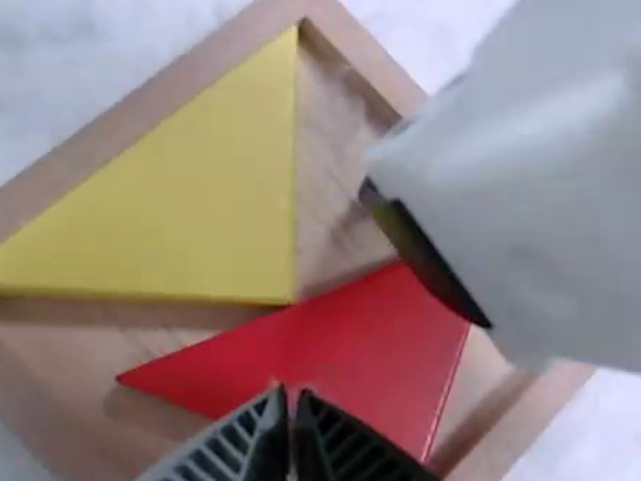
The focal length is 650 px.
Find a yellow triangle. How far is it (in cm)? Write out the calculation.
Location: (186, 216)
Endpoints: (120, 153), (230, 299)
Apparent size = √((230 - 120)² + (299 - 153)²) = 183 px
True size ≈ 4.0 cm
Distance from the camera = focal length · true size / apparent size = 650 · 4.0 / 183 = 14.2 cm
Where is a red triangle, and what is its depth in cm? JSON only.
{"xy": [371, 344], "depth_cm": 14.9}
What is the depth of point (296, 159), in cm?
15.4
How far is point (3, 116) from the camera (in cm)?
14.1
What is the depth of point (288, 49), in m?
0.154
